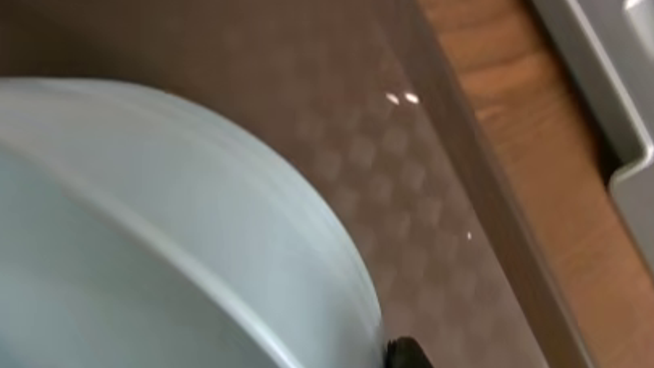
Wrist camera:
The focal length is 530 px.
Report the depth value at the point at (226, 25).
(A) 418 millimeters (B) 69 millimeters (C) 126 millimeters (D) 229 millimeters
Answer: (D) 229 millimeters
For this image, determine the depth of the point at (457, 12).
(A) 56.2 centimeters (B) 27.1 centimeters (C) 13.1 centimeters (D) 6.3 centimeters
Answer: (B) 27.1 centimeters
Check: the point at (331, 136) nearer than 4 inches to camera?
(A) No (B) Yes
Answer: (A) No
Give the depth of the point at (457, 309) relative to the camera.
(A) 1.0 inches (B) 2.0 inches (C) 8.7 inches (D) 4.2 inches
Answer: (C) 8.7 inches
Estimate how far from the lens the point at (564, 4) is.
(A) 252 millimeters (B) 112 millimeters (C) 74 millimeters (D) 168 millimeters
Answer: (A) 252 millimeters
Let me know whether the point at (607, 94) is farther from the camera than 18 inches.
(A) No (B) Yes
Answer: (A) No
